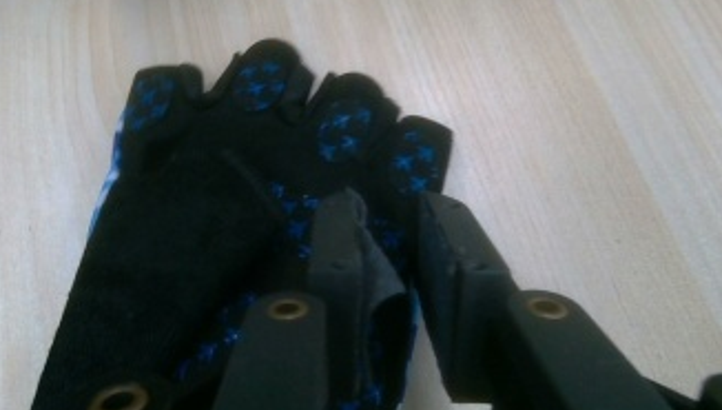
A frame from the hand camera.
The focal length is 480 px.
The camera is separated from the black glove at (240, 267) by 0.09 meters.
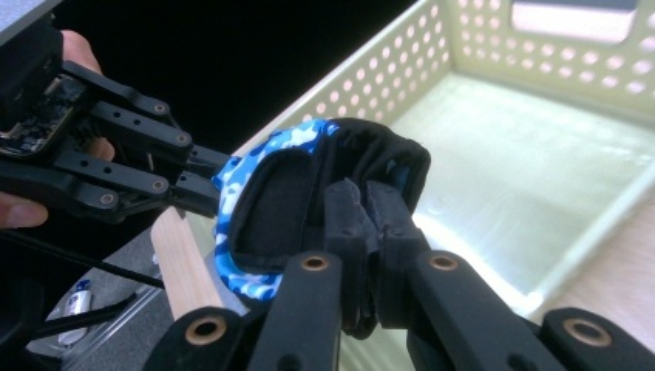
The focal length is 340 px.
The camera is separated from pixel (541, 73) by 0.27 meters.
